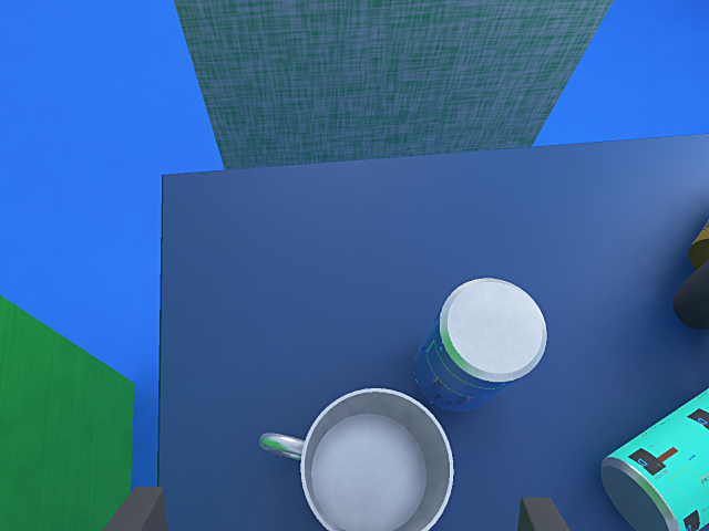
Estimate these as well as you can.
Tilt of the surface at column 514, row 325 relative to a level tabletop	0°
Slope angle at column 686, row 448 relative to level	29°
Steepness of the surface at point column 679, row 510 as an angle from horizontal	18°
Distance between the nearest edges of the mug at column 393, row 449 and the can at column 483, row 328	23 mm
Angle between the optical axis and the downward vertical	23°
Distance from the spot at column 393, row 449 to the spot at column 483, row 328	140 mm
